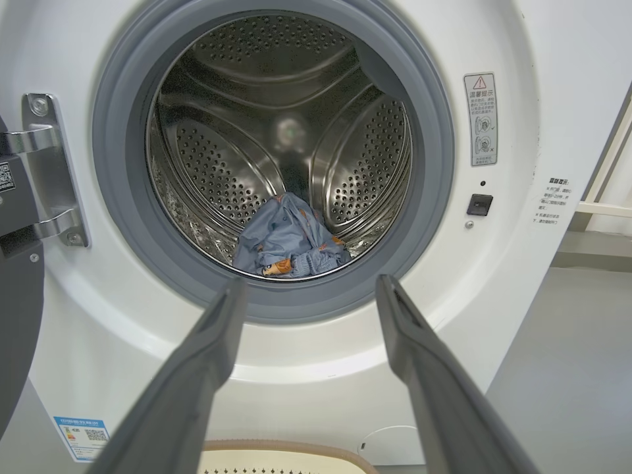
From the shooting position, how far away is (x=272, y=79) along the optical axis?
0.520 m

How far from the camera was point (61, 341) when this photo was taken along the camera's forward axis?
342 mm

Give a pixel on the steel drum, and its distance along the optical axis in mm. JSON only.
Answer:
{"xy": [290, 162], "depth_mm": 602}

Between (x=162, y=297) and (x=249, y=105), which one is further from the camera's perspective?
(x=249, y=105)

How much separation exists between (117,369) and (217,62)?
45.5 centimetres

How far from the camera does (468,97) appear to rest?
25.9cm

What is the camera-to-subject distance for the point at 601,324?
2.859 ft

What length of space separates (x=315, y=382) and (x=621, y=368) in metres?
0.806

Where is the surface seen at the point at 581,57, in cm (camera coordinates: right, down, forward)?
(20.5, -13.8, 23.3)

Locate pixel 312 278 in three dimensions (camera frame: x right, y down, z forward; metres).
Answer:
(-0.005, 0.052, 0.412)

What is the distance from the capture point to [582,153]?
0.272m

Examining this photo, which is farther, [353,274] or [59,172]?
[353,274]

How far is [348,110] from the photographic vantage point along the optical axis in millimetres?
551

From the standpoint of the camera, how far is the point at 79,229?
0.288 m

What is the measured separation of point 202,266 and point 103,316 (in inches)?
4.30

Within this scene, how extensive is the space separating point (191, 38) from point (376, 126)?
14.47 inches

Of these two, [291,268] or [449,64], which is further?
[291,268]

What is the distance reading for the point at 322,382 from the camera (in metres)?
0.395
